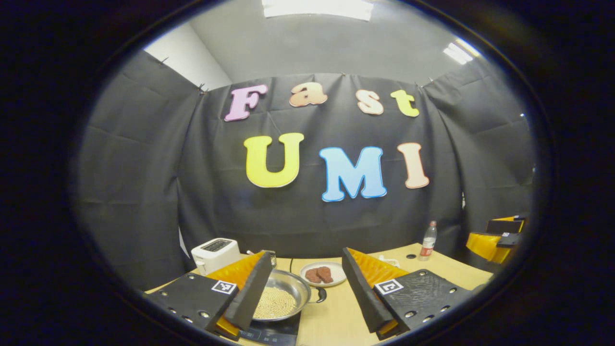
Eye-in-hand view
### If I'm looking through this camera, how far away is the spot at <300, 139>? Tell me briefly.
Somewhere near 85.5 cm.

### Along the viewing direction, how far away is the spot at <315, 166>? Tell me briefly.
84.0 cm or so.

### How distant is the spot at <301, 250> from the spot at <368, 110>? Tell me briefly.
Straight line: 108.9 cm.

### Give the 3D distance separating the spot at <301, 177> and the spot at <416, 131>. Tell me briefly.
About 89.7 cm, straight-line.

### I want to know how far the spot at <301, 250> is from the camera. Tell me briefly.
It's roughly 77.4 cm from the lens.

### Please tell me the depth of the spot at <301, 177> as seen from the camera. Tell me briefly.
Estimated at 83.2 cm.

